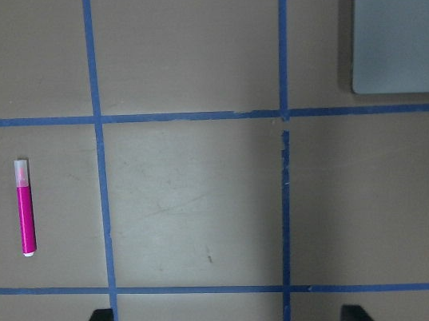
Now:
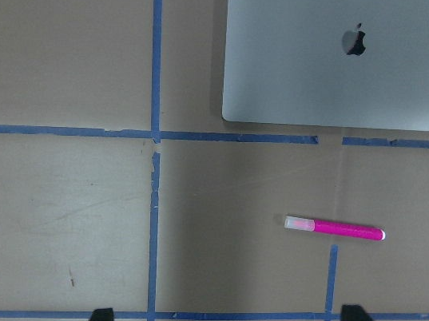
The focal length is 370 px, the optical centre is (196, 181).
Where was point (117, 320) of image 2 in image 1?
[254, 294]
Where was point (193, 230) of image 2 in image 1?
[324, 204]
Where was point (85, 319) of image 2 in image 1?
[224, 294]
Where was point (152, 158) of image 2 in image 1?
[281, 136]
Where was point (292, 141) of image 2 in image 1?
[425, 108]
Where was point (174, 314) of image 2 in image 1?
[309, 287]
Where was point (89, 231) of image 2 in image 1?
[223, 211]
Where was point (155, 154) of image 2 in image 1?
[284, 132]
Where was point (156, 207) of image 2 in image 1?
[287, 183]
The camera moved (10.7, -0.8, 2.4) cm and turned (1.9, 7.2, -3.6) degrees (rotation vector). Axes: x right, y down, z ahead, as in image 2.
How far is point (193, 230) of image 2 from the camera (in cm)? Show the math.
Match in image 1: (324, 204)
Lens distortion: small
Without the rotation = (324, 204) rotated by (-1.9, -7.2, 3.6) degrees = (272, 222)
Parallax in x = 272 - 193 = 79 px
Pixels from centre = 272 - 196 = 76 px
Depth = (focal length * move right - pixels from centre * move ahead) / parallax = (370 * 10.7 - 76 * 2.4) / 79 = (3959 - 182.4) / 79 = 3776.6 / 79 = 47.8 cm
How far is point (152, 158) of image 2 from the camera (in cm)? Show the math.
Match in image 1: (281, 136)
Lens distortion: small
Without the rotation = (281, 136) rotated by (-1.9, -7.2, 3.6) degrees = (235, 153)
Parallax in x = 235 - 152 = 83 px
Pixels from centre = 235 - 196 = 39 px
Depth = (focal length * move right - pixels from centre * move ahead) / parallax = (370 * 10.7 - 39 * 2.4) / 83 = (3959 - 93.6) / 83 = 3865.4 / 83 = 46.6 cm
